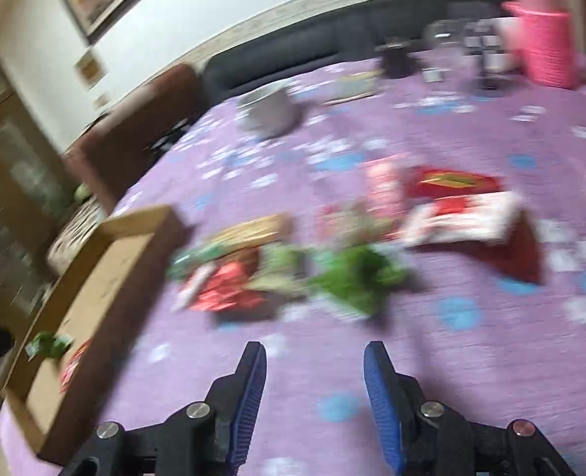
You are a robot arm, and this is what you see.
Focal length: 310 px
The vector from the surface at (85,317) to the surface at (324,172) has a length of 33.2 cm.
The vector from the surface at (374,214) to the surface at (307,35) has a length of 144.5 cm.
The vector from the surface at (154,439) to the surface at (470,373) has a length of 14.2 cm.
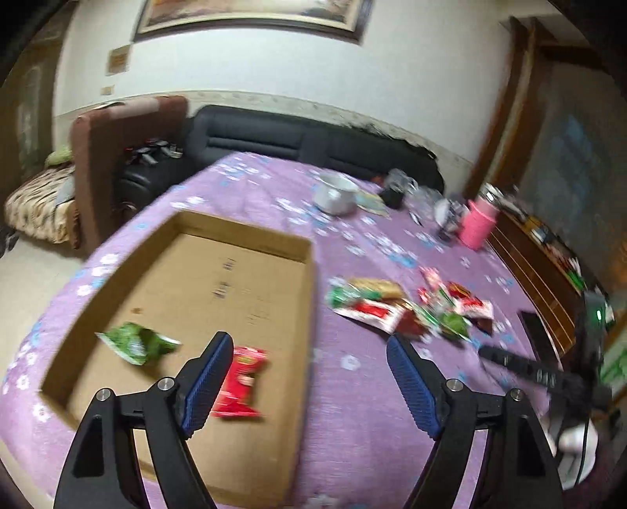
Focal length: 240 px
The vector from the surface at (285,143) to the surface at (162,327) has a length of 146.6 cm.
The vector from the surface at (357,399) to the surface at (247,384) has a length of 10.4 cm.
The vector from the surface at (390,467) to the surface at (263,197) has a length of 48.2 cm.
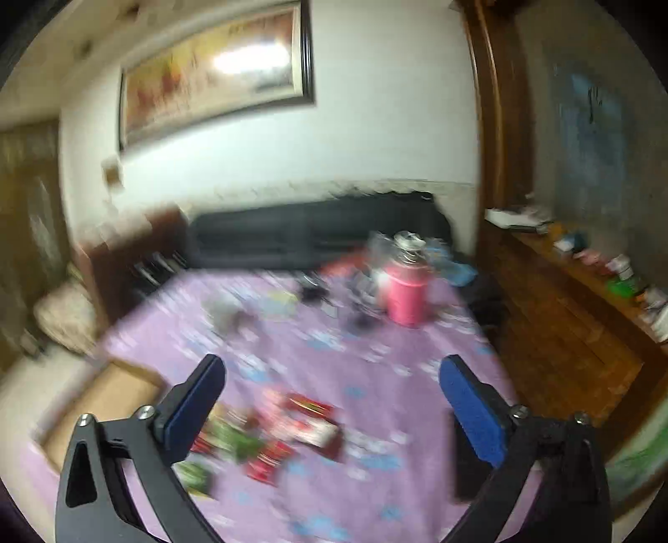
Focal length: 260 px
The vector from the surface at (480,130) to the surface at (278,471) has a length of 180.7 cm.
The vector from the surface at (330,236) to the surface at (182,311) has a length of 109.8 cm.
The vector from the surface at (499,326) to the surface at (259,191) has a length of 176.9 cm.
